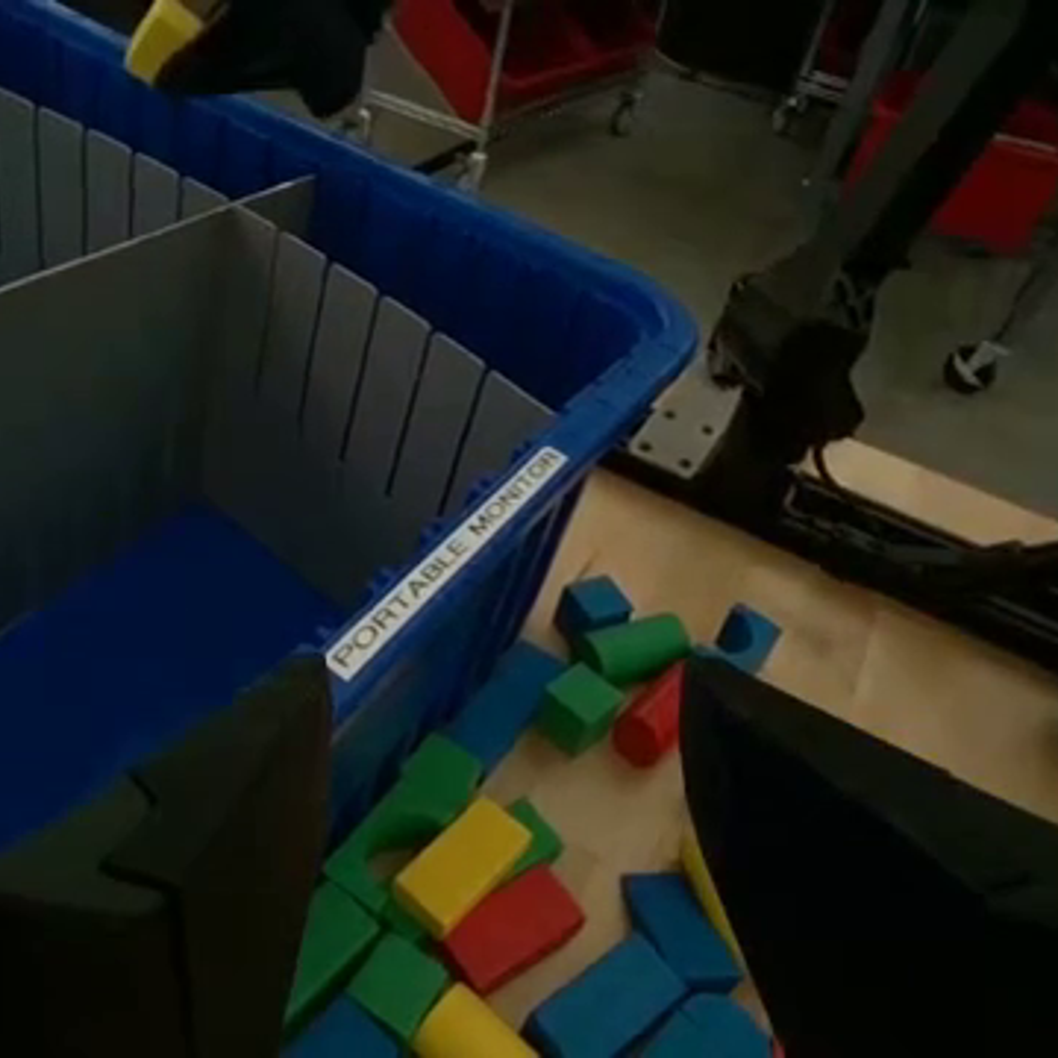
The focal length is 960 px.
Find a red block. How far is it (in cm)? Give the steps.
Location: (527, 915)
Endpoints: (488, 895), (532, 961)
Size in the image = √((532 - 488)² + (961 - 895)²) = 79 px
Real size ≈ 3.1 cm
Depth = focal length × real size / size in the image = 960 × 3.1 / 79 = 37.7 cm
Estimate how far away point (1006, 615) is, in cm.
60.3
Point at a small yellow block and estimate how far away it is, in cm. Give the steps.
Location: (456, 871)
Endpoints: (438, 839), (488, 892)
Size in the image = √((488 - 438)² + (892 - 839)²) = 73 px
Real size ≈ 3.0 cm
Depth = focal length × real size / size in the image = 960 × 3.0 / 73 = 39.5 cm
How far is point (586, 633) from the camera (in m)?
0.518
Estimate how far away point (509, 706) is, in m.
0.484
